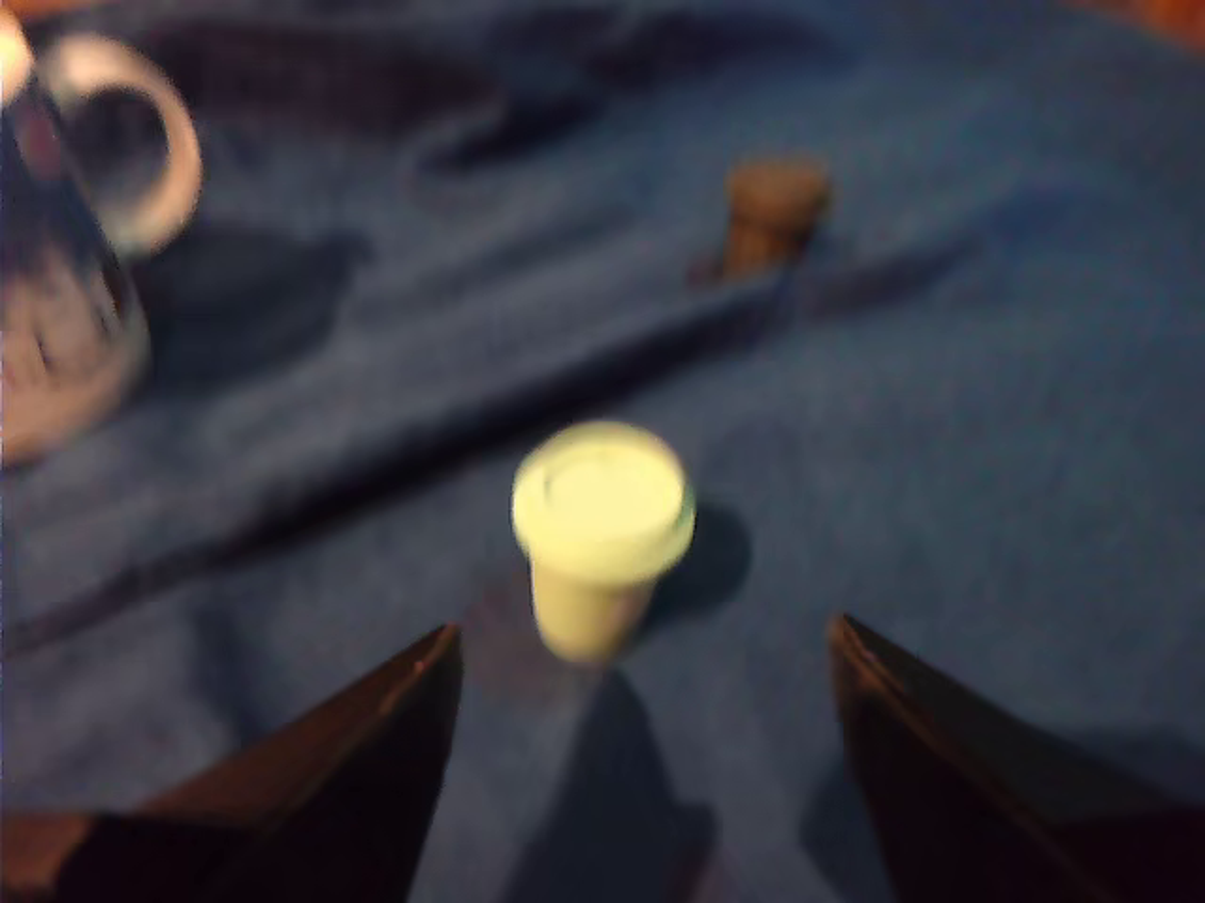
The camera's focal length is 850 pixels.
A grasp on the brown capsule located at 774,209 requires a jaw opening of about 2.8 centimeters.
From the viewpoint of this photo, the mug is 20.2 centimeters away.
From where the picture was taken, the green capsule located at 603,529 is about 16.1 centimeters away.
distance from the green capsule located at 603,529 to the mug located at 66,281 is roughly 14.5 centimeters
